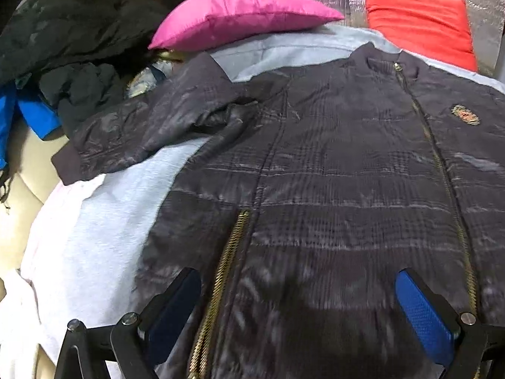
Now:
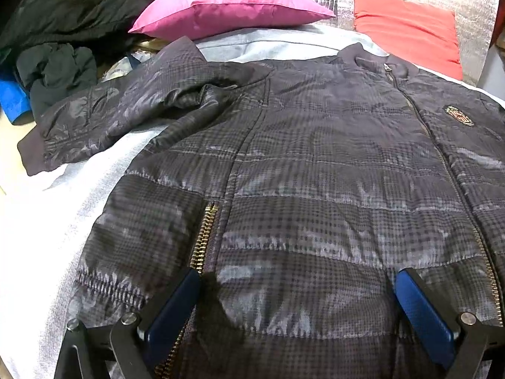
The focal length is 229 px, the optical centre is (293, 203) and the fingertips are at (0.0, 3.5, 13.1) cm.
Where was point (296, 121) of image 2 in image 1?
[311, 134]
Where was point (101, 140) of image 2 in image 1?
[138, 154]
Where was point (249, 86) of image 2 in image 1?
[268, 101]
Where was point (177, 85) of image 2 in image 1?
[205, 107]
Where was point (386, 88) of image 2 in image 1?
[395, 92]
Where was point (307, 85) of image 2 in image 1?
[321, 93]
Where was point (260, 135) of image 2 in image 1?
[280, 152]
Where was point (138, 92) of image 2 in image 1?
[169, 111]
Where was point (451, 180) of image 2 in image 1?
[445, 183]
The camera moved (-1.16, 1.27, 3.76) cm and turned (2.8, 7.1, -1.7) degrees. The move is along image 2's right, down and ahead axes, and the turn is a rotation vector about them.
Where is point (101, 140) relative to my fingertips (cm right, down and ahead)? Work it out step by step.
Match in image 1: (138, 154)
Lens distortion: too large to triangulate
Estimated depth ~ 19.4 cm
Right of the camera ~ -23.1 cm
Down from the camera ~ -7.5 cm
From the fingertips = (right, down, depth) - fingertips = (-23.1, -7.5, 19.4) - (0.0, 3.5, 13.1) = (-23.1, -11.0, 6.3) cm
Between the fingers? no
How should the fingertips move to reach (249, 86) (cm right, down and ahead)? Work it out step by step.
Match in image 1: (268, 101)
Lens distortion: too large to triangulate
Estimated depth ~ 22.2 cm
Right of the camera ~ -4.8 cm
Down from the camera ~ -12.6 cm
From the fingertips = (right, down, depth) - fingertips = (-4.8, -12.6, 22.2) - (0.0, 3.5, 13.1) = (-4.8, -16.1, 9.1) cm
Between the fingers? no
